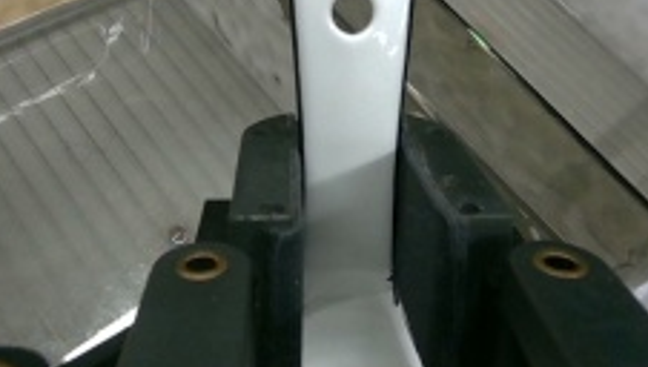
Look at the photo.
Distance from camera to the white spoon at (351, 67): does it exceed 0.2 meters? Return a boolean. false
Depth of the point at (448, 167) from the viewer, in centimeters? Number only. 8.6
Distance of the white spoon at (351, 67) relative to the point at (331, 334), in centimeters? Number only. 4.1
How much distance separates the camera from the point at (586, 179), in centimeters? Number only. 22.8
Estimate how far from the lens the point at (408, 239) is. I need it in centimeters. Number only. 8.8
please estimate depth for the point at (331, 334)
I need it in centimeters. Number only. 9.7
